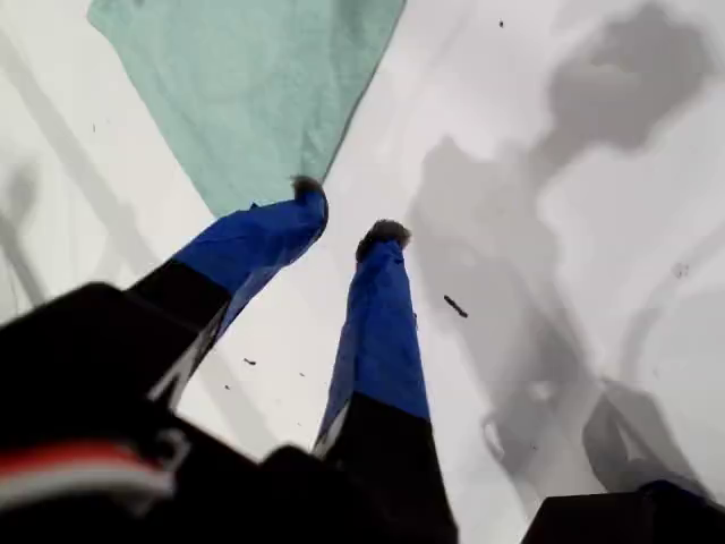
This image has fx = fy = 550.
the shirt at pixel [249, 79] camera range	0.331 m
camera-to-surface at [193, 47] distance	0.355 m
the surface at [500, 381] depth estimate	0.273 m
